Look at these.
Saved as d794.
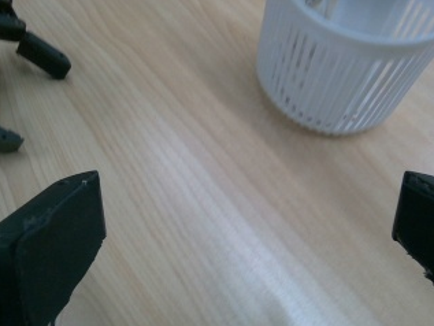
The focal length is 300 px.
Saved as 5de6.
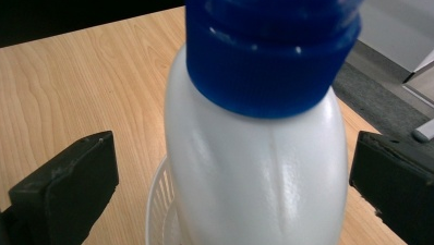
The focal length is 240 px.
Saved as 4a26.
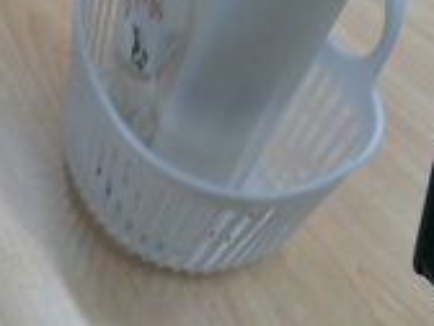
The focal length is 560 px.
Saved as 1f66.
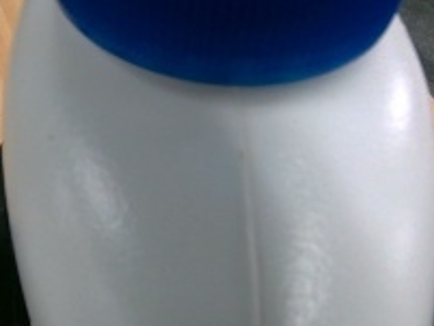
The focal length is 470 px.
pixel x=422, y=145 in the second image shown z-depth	1.027 m.
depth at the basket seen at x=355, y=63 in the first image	0.167 m.
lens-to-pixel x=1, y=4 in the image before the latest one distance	0.315 m.
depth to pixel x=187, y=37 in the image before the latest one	0.164 m.
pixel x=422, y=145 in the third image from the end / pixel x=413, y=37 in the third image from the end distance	0.526 m.
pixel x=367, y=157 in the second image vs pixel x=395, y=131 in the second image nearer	Pixel x=367, y=157 in the second image.
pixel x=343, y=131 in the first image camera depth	0.225 m.
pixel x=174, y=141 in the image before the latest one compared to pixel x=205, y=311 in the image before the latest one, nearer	Pixel x=174, y=141 in the image before the latest one.
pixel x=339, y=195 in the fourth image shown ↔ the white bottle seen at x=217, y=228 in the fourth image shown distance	0.017 m.
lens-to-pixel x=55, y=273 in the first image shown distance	0.065 m.
